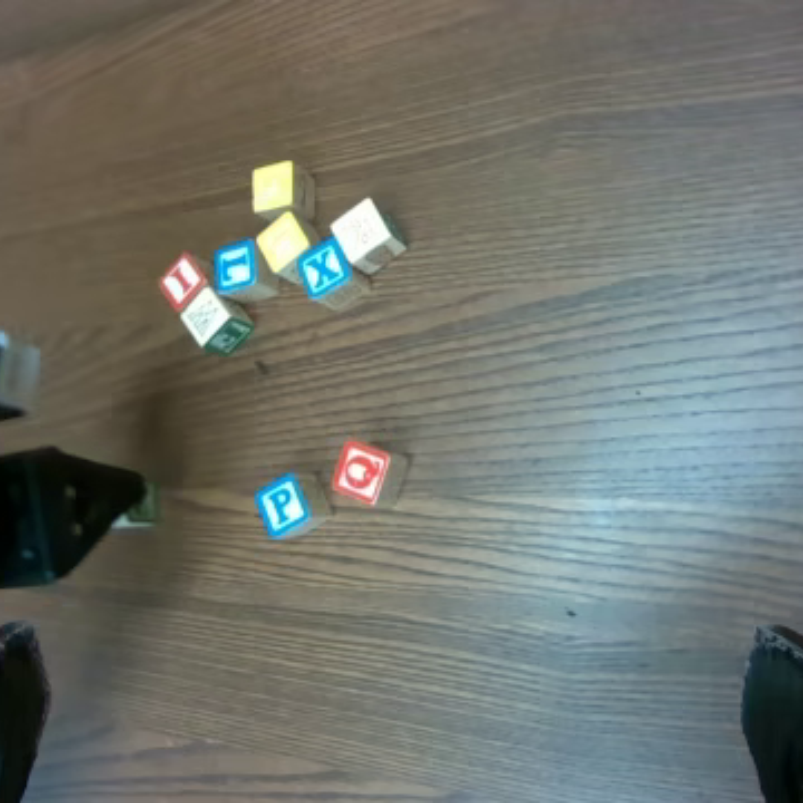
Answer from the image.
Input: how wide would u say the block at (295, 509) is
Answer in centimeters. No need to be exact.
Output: 4 centimeters.
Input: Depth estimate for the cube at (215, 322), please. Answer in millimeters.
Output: 467 millimeters.
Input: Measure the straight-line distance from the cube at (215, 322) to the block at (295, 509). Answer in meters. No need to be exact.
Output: 0.13 meters.
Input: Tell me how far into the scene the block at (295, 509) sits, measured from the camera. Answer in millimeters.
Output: 425 millimeters.
